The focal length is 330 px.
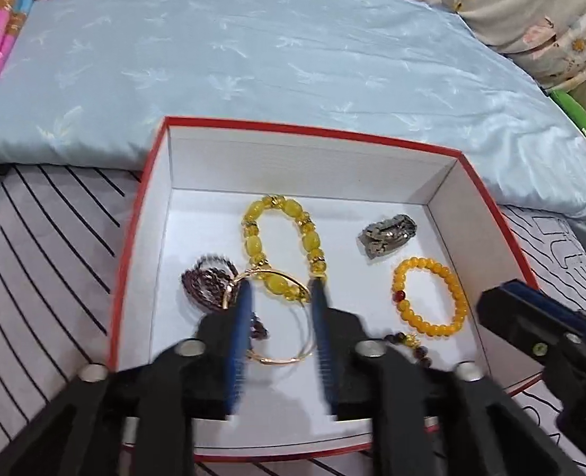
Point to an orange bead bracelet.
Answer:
[450,287]

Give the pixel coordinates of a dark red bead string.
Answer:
[203, 281]

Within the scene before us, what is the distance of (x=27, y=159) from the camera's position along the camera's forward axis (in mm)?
189

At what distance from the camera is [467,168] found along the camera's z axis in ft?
0.754

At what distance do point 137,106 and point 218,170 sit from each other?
8.9 cm

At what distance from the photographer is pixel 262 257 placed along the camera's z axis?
21.0 cm

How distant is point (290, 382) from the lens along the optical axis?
0.169m

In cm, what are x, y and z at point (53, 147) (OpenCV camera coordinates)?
(-17.8, -6.2, 18.7)

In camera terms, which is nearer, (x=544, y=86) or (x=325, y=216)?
(x=325, y=216)

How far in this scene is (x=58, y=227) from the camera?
18.5 cm

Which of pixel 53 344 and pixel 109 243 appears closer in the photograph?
pixel 53 344

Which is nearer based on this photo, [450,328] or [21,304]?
[21,304]

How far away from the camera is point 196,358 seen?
7.7 centimetres

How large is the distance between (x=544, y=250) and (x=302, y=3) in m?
0.600

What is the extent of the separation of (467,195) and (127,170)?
269mm

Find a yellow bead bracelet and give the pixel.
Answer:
(259, 223)

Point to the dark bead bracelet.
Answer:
(410, 341)

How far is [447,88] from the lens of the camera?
0.408 m

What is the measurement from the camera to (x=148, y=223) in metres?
0.160

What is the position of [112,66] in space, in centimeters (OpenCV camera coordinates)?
(-17.6, -16.3, 24.8)

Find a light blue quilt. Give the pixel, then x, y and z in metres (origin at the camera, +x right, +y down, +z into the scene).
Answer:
(259, 43), at (-0.039, -0.233, 0.341)

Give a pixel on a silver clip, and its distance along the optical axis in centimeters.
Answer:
(389, 231), 23.8 centimeters

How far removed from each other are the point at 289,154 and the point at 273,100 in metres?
0.083
